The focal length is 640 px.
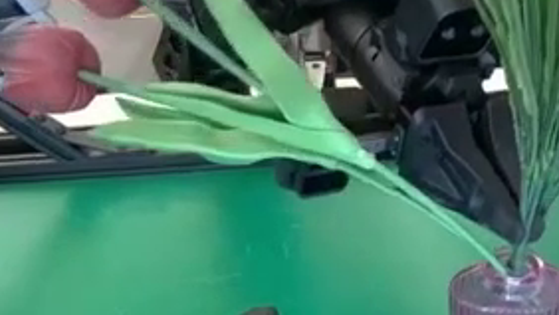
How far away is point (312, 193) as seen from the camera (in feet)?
1.156

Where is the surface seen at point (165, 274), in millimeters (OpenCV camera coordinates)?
(-84, 90, 503)

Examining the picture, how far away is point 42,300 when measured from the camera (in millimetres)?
500

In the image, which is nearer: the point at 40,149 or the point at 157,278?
the point at 157,278

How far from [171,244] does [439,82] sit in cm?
28.7

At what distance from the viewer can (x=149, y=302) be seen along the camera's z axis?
0.476 meters

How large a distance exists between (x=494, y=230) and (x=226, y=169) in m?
0.349

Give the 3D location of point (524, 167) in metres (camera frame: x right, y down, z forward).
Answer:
(0.112, 0.004, 0.282)

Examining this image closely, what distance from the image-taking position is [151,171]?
640 mm

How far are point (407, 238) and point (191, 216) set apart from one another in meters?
0.189

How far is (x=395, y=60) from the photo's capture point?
33.9 cm

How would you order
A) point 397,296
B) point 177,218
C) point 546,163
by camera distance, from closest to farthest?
point 546,163 → point 397,296 → point 177,218

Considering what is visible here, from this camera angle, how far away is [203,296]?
1.547 feet

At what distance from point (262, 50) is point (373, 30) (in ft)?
0.288

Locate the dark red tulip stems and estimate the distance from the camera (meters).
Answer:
(195, 113), 0.305 meters

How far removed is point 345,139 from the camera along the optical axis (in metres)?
0.293

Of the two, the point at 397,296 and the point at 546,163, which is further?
the point at 397,296

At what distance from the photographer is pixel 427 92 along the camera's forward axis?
0.333 m
